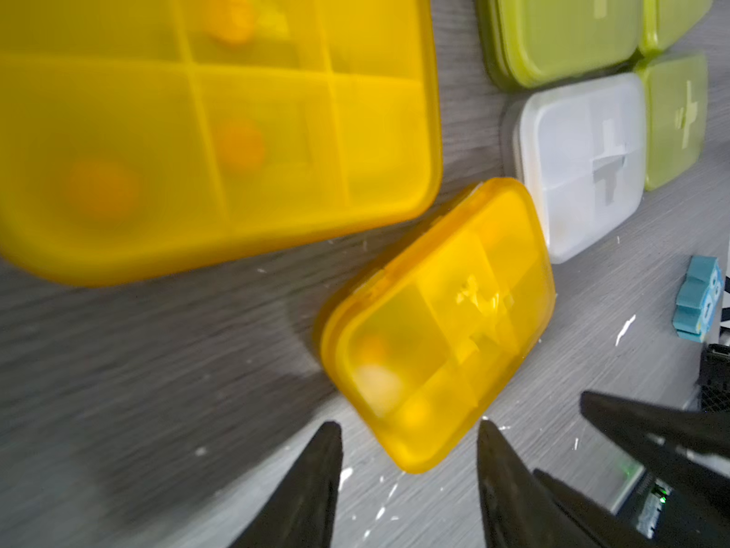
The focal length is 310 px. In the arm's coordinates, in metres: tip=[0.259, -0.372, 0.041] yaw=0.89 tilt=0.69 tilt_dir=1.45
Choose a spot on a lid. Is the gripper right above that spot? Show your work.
Lid: pixel (431, 332)
Going straight down, the gripper lands at: (401, 441)
Offset right in the image ≈ 0.008 m
Offset up in the image ≈ 0.032 m
Image right, in the arm's axes = (cos(yaw), sin(yaw)) = (cos(0.89), sin(0.89)) = (0.629, 0.777)
Image up, in the arm's axes = (-sin(yaw), cos(yaw)) = (-0.777, 0.629)
Move = offset right * image right + offset up * image up = 0.008 * (0.629, 0.777) + 0.032 * (-0.777, 0.629) = (-0.020, 0.026) m
Target = tip + move = (0.259, -0.372) + (-0.020, 0.026) = (0.239, -0.346) m
Length of the move = sqrt((-0.020)^2 + 0.026^2) = 0.033 m
Lined up (within 0.02 m)? 0.033 >= 0.02, so no
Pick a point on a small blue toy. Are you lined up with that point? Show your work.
Small blue toy: pixel (702, 289)
Going straight down, the gripper lands at: (401, 441)
Offset right in the image ≈ 0.345 m
Offset up in the image ≈ 0.004 m
Image right, in the arm's axes = (cos(yaw), sin(yaw)) = (cos(0.89), sin(0.89)) = (0.629, 0.777)
Image up, in the arm's axes = (-sin(yaw), cos(yaw)) = (-0.777, 0.629)
Move = offset right * image right + offset up * image up = 0.345 * (0.629, 0.777) + 0.004 * (-0.777, 0.629) = (0.214, 0.271) m
Target = tip + move = (0.259, -0.372) + (0.214, 0.271) = (0.473, -0.101) m
Length of the move = sqrt(0.214^2 + 0.271^2) = 0.345 m
Lined up (within 0.02 m)? 0.345 >= 0.02, so no
